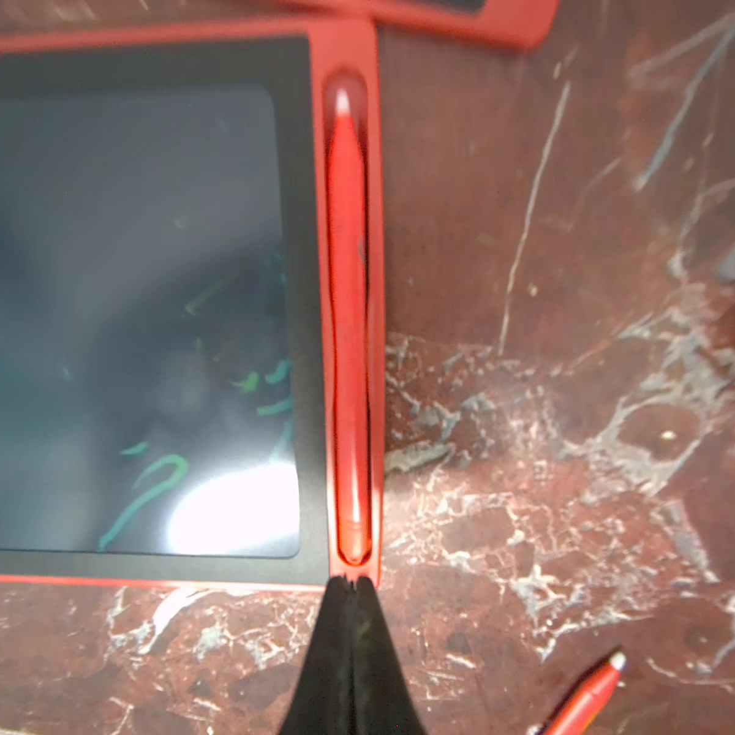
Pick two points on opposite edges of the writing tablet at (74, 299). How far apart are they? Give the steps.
Actual size ≈ 14.6 cm
Edge pixels: (74, 35), (74, 582)
Apparent size = 582 - 35 = 547 px
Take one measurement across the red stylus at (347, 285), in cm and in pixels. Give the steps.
Actual size ≈ 11.9 cm
Edge pixels: (344, 90), (352, 564)
Apparent size = √((352 - 344)² + (564 - 90)²) = 474 px
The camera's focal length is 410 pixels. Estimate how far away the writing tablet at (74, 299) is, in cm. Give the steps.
Depth = focal length × actual size / apparent size = 410 × 14.6 / 547 = 10.9 cm
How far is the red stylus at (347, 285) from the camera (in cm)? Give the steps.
Depth = focal length × actual size / apparent size = 410 × 11.9 / 474 = 10.3 cm
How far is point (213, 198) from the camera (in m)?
0.103
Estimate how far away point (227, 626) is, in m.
0.140
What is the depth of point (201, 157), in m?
0.101
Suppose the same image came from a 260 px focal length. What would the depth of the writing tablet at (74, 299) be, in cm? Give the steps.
Depth = focal length × actual size / apparent size = 260 × 14.6 / 547 = 6.9 cm
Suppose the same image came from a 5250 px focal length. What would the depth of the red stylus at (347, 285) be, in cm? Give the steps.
Depth = focal length × actual size / apparent size = 5250 × 11.9 / 474 = 131.8 cm
